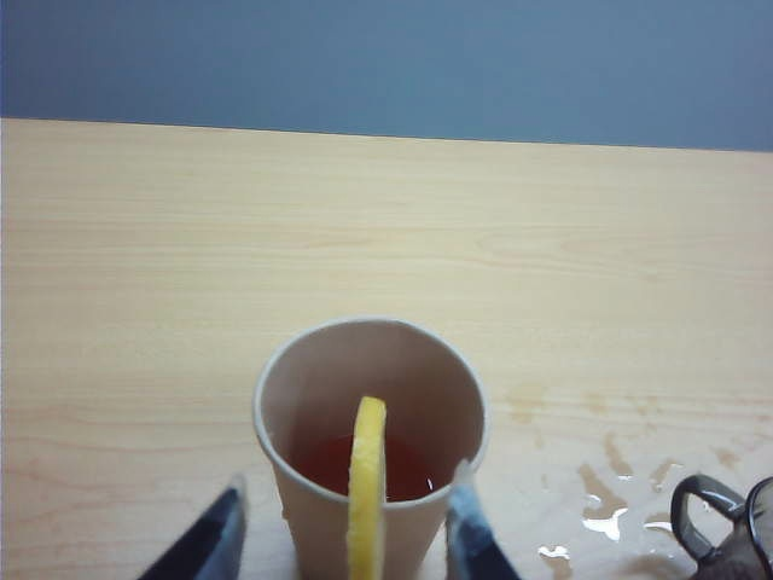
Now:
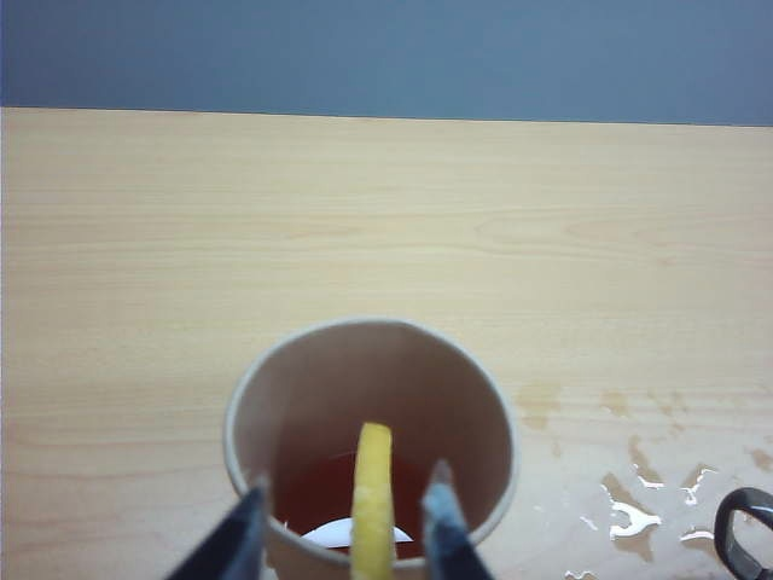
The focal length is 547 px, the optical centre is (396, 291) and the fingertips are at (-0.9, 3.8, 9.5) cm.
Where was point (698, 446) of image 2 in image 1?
[668, 444]
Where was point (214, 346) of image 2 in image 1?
[238, 341]
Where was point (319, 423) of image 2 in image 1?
[328, 407]
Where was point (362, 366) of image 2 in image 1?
[367, 359]
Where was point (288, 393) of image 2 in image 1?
[304, 378]
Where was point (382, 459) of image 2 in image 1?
[376, 421]
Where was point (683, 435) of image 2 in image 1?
[655, 433]
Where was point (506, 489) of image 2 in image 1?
[476, 456]
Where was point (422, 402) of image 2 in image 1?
[417, 392]
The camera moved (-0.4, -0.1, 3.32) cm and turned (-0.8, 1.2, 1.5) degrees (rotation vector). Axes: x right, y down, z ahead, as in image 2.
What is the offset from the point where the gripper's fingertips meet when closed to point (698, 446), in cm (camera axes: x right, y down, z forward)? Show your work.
Same point in image 1: (668, 444)
Lens distortion: small
Without the rotation = (668, 444) rotated by (0.8, -1.2, -1.5) degrees = (657, 427)
Parallax in x = 657 − 698 = -41 px
Pixels from centre = 657 − 396 = 261 px
Depth = (focal length × move right − pixels from centre × move ahead) / parallax = (547 × (-0.4) − 261 × 3.32) / (-41) = (-218.8 − 866.52) / (-41) = -1085.32 / (-41) = 26.5 cm
Right of the camera = (x − centre x) × depth / focal length = (698 − 396) × 26.5 / 547 = 14.6 cm
Down from the camera = (y − centre y) × depth / focal length = (446 − 291) × 26.5 / 547 = 7.5 cm
From the fingertips = (right, down, depth) − fingertips = (14.6, 7.5, 26.5) − (-0.9, 3.8, 9.5) = (15.5, 3.7, 17.0) cm
Is that point where the fingertips would close? no
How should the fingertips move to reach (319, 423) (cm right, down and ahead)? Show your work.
Same point in image 1: (328, 407)
Lens distortion: small
Without the rotation = (328, 407) rotated by (0.8, -1.2, -1.5) degrees = (320, 401)
Parallax in y = 401 − 423 = -22 px
Pixels from centre = 401 − 291 = 110 px
Depth = (focal length × move down − pixels from centre × move ahead) / parallax = (547 × (-0.1) − 110 × 3.32) / (-22) = (-54.7 − 365.2) / (-22) = -419.9 / (-22) = 19.1 cm
Right of the camera = (x − centre x) × depth / focal length = (319 − 396) × 19.1 / 547 = -2.7 cm
Down from the camera = (y − centre y) × depth / focal length = (423 − 291) × 19.1 / 547 = 4.6 cm
From the fingertips = (right, down, depth) − fingertips = (-2.7, 4.6, 19.1) − (-0.9, 3.8, 9.5) = (-1.8, 0.8, 9.6) cm
Is that point where the fingertips would close? no
